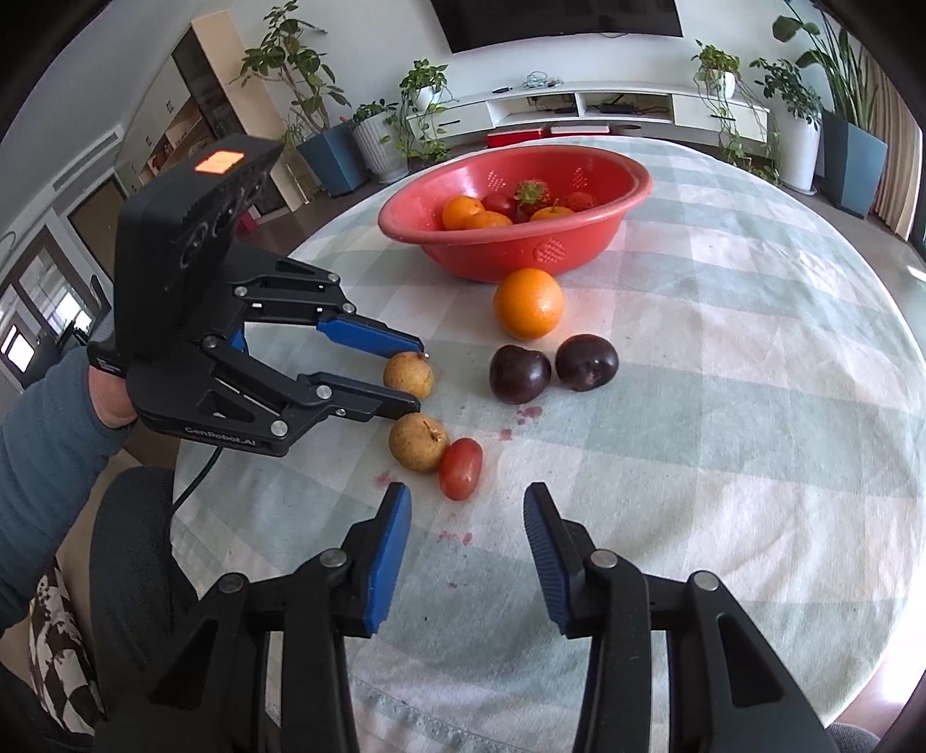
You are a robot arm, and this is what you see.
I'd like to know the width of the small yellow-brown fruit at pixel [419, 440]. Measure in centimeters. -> approximately 2.6 centimeters
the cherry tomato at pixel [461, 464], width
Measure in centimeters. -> approximately 1.7 centimeters
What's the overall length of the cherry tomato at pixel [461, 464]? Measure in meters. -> approximately 0.027 meters
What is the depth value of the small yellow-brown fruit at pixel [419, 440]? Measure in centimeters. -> approximately 15.3 centimeters
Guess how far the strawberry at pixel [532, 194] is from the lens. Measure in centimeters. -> approximately 25.5 centimeters
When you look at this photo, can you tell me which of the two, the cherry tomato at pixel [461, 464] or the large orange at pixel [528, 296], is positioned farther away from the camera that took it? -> the large orange
